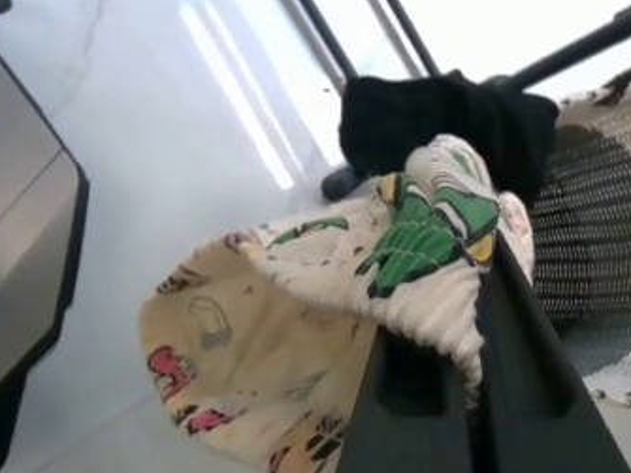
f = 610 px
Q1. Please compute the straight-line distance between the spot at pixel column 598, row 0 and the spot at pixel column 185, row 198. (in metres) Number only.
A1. 0.981

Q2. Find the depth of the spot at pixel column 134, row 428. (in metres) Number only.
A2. 0.881

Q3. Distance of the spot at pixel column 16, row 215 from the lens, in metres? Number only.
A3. 0.598

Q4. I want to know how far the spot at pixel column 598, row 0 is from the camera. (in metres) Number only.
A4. 1.261

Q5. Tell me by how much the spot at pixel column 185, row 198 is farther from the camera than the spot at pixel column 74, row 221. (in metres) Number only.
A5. 0.301

